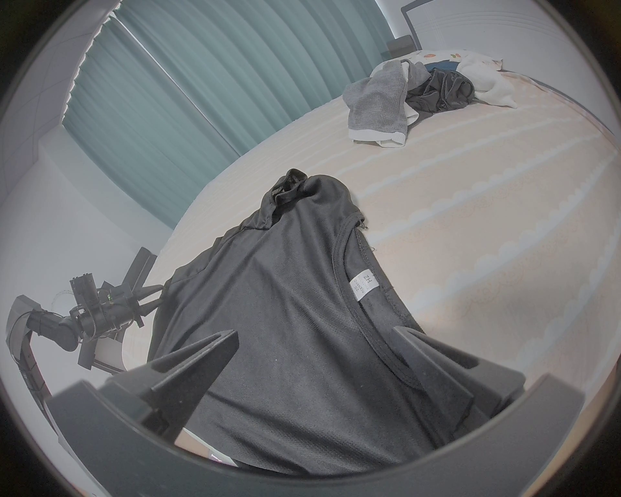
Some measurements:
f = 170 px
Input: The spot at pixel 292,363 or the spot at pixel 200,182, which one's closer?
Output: the spot at pixel 292,363
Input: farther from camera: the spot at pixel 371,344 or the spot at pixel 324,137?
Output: the spot at pixel 324,137
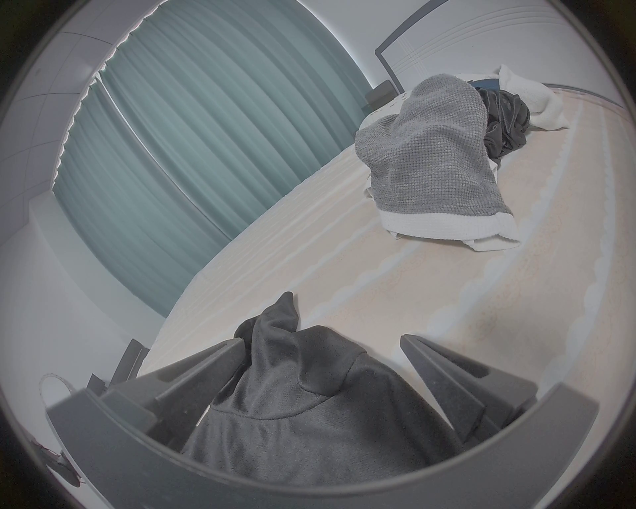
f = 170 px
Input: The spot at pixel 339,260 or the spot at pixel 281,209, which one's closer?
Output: the spot at pixel 339,260
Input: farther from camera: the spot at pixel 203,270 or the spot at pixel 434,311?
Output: the spot at pixel 203,270
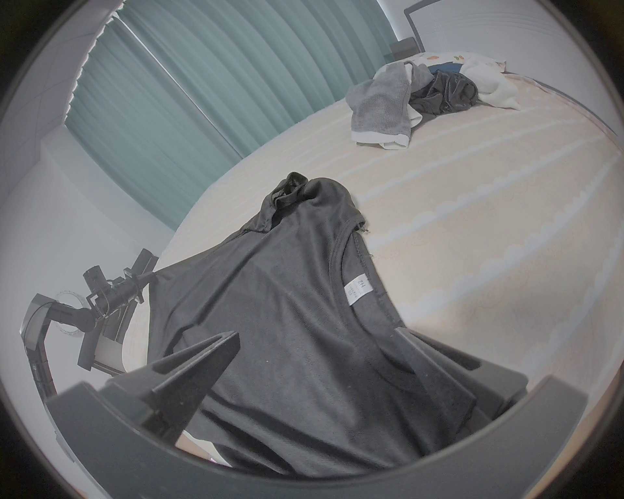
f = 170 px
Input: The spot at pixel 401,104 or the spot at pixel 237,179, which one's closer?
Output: the spot at pixel 401,104
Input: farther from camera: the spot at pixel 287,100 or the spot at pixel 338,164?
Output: the spot at pixel 287,100
